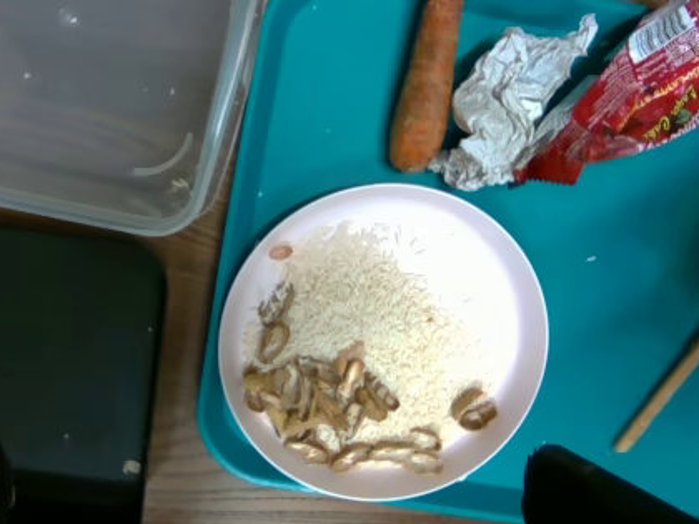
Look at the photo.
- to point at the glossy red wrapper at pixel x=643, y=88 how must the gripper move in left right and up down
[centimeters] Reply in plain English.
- You point straight at the glossy red wrapper at pixel x=643, y=88 after moving 19.2 centimeters right and 3.7 centimeters up.
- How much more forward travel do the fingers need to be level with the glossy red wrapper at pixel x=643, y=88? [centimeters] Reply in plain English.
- The forward offset of the glossy red wrapper at pixel x=643, y=88 from the gripper's fingertips along the tool axis is 21.8 centimeters.
